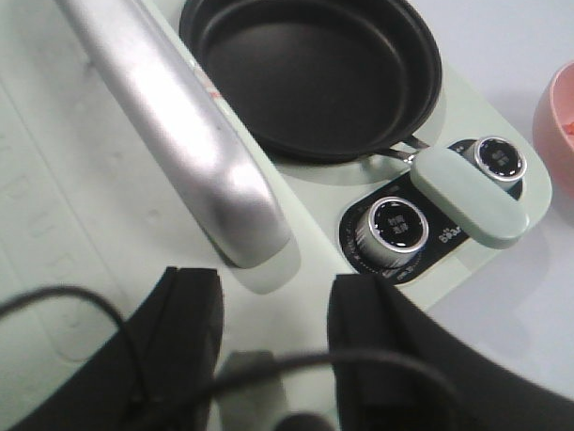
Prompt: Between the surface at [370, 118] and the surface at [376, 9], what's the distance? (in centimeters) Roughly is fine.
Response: About 9 cm

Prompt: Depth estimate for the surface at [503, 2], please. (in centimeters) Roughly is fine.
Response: About 47 cm

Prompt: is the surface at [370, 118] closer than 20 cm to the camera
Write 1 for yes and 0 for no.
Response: 0

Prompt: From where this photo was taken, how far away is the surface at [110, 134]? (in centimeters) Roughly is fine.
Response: About 17 cm

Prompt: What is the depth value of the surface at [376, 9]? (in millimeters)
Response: About 323 mm

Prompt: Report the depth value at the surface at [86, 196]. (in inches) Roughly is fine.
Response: About 7 in

